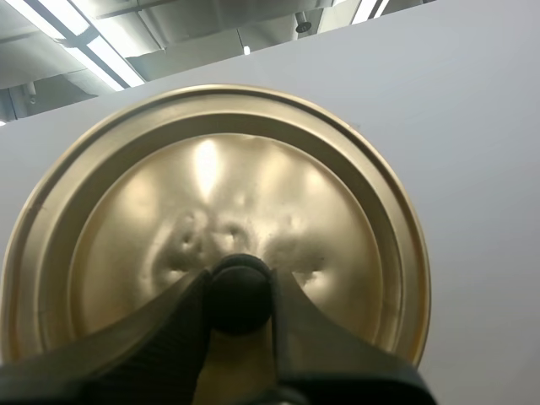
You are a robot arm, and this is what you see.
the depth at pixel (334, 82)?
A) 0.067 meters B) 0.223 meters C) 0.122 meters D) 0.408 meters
D) 0.408 meters
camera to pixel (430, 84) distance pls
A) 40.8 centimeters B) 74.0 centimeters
A) 40.8 centimeters
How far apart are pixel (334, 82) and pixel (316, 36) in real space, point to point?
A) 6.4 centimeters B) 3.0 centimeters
A) 6.4 centimeters
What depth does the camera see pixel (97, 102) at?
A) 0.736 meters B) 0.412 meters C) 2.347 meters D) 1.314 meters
B) 0.412 meters
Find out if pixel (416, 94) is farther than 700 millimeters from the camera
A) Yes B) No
B) No
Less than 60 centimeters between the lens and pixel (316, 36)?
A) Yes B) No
A) Yes
